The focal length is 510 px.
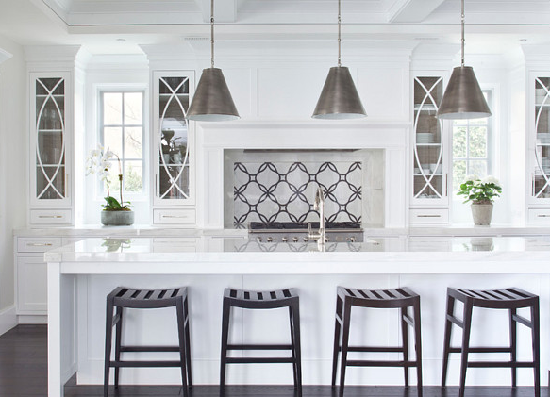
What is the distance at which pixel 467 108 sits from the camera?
275 cm

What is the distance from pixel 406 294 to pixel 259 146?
2.31 meters

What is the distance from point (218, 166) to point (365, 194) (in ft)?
5.14

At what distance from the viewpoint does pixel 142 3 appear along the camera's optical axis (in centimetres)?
432

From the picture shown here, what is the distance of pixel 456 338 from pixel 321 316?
2.77ft

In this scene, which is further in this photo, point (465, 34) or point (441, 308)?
point (465, 34)

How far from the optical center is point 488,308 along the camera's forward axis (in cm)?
303

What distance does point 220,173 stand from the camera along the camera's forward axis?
4.78 metres

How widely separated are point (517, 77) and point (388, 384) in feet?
11.7

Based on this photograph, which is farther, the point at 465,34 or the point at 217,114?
the point at 465,34

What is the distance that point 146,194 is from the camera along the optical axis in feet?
18.0

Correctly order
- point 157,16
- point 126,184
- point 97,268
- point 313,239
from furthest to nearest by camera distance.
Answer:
point 126,184 > point 157,16 > point 313,239 > point 97,268

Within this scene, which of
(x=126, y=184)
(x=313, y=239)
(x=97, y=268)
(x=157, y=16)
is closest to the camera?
(x=97, y=268)

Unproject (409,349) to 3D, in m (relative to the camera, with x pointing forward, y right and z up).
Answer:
(3.12, 0.83, -0.93)

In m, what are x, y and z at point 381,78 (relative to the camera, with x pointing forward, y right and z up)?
(4.80, 1.00, 1.13)

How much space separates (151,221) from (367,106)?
7.71ft

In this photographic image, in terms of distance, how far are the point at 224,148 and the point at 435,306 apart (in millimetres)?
2486

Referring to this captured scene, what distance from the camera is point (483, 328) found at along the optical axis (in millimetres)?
3140

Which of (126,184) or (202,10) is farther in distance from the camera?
(126,184)

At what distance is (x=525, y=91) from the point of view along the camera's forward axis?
4968mm

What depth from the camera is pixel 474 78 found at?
9.21ft

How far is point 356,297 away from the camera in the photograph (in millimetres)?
2790

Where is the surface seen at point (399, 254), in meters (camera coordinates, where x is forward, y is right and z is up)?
(2.78, 0.68, -0.30)
